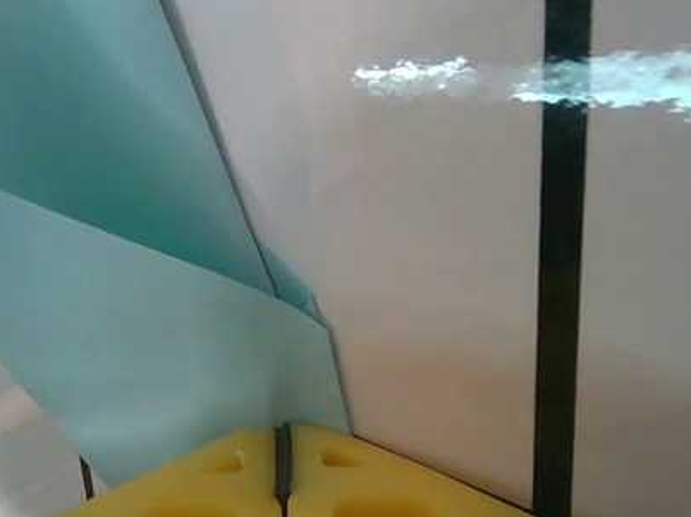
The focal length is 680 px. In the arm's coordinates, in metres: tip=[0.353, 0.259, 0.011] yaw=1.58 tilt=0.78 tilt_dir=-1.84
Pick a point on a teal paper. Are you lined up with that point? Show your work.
Teal paper: pixel (66, 206)
Going straight down, the gripper lands at: (299, 455)
Gap right in the image ≈ -0.030 m
Gap up in the image ≈ 0.034 m
Image right, in the arm's axes = (cos(yaw), sin(yaw)) = (cos(1.58), sin(1.58)) = (-0.009, 1.000)
Image up, in the arm's axes = (-sin(yaw), cos(yaw)) = (-1.000, -0.009)
Move = gap right × image right + gap up × image up = -0.030 × (-0.009, 1.000) + 0.034 × (-1.000, -0.009) = (-0.034, -0.030) m
Goal = tip + move = (0.353, 0.259) + (-0.034, -0.030) = (0.319, 0.229) m
Distance to move = √((-0.034)² + (-0.030)²) = 0.045 m
Lined up (within 0.02 m)? 0.045 ≥ 0.02, so no
